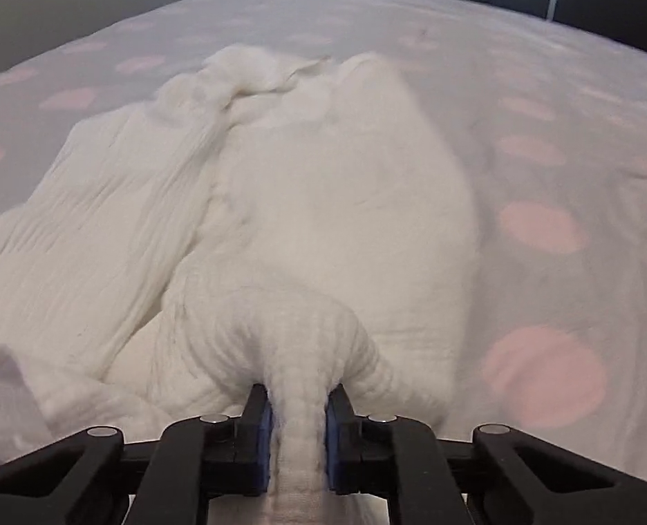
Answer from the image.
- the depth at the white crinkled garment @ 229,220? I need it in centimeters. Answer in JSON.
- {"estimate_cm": 27.9}
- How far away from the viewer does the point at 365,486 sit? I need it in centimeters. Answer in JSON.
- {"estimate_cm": 9.6}
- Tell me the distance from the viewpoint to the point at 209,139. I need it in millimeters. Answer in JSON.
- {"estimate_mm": 352}
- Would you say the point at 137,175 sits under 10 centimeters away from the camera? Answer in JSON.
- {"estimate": false}
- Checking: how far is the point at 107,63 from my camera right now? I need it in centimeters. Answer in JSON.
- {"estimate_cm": 59.9}
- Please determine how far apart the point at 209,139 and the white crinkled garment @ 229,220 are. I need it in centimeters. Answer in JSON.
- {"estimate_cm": 10.2}
